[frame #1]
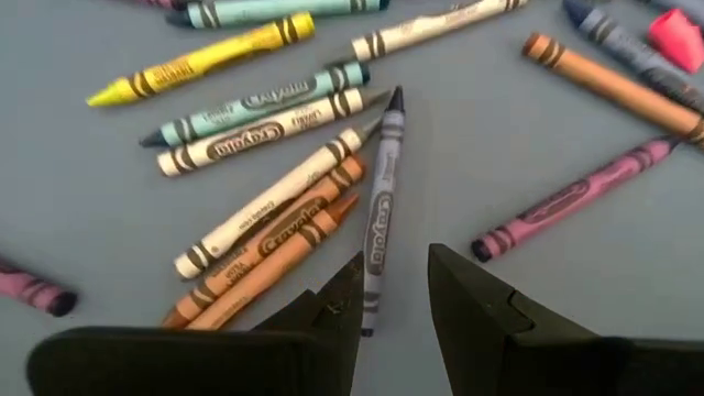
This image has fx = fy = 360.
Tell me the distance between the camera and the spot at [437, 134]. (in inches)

approx. 5.4 inches

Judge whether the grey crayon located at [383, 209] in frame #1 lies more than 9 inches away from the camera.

no

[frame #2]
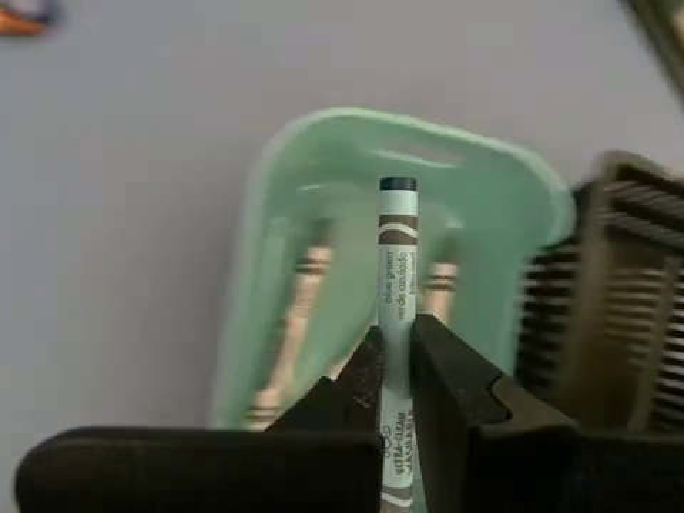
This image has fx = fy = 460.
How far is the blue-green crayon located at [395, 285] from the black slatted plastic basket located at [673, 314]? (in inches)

approx. 8.0 inches

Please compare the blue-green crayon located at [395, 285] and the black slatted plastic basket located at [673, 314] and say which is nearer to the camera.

the blue-green crayon

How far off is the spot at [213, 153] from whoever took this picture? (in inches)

approx. 7.3 inches

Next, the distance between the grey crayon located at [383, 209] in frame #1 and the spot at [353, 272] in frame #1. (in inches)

approx. 1.8 inches

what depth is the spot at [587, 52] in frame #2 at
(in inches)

approx. 9.0 inches

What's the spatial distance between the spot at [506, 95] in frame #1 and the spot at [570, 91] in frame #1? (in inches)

approx. 1.0 inches

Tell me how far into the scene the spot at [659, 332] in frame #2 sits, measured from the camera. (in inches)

approx. 9.1 inches

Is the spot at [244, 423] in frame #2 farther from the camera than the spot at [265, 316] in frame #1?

yes

